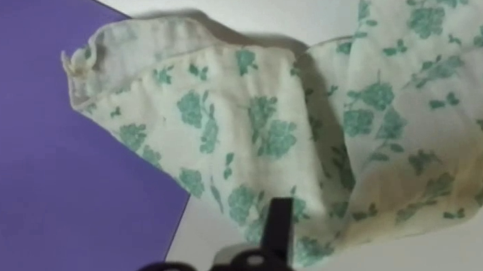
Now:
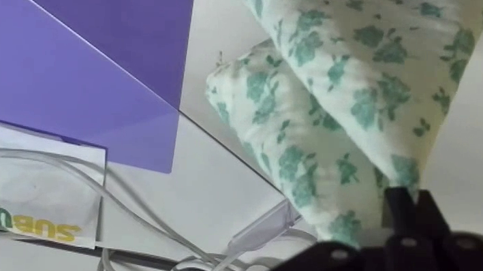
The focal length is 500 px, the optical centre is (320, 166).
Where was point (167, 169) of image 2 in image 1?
out of view
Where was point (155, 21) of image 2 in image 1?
out of view
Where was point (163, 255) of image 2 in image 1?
out of view
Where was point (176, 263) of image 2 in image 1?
out of view
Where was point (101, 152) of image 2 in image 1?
out of view
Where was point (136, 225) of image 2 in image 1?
out of view
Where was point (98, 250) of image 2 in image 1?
out of view
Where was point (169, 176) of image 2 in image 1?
out of view
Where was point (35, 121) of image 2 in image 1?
out of view
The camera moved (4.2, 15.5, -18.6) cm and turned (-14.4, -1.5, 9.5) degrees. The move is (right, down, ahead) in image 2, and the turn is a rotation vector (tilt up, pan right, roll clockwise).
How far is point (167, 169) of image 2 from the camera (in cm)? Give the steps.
Same point in image 1: out of view, so can't triangulate
Depth by eye ~ 56.8 cm
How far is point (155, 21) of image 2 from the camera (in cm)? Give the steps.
Same point in image 1: out of view, so can't triangulate
Depth by eye ~ 47.3 cm
